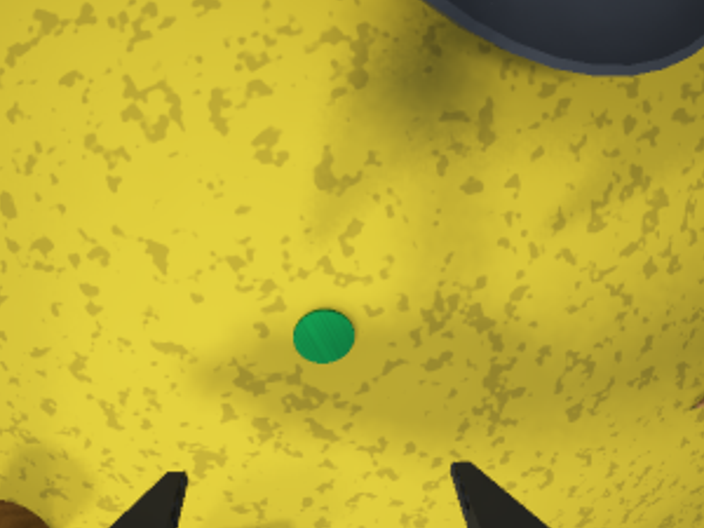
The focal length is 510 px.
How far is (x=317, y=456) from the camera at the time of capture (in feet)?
0.689

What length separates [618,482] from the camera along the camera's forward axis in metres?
0.247

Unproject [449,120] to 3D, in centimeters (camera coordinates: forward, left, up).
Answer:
(16.1, -3.2, 4.7)

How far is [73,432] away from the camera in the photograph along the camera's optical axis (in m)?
0.193

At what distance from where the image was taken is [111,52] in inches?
5.46

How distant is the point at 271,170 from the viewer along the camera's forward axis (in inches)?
6.32

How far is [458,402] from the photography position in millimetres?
207

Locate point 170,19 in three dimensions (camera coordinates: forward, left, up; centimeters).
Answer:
(13.8, 5.4, 7.6)

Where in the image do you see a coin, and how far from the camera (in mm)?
(322, 336), 184 mm

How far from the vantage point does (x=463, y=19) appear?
108 millimetres

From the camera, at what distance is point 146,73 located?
14.3cm
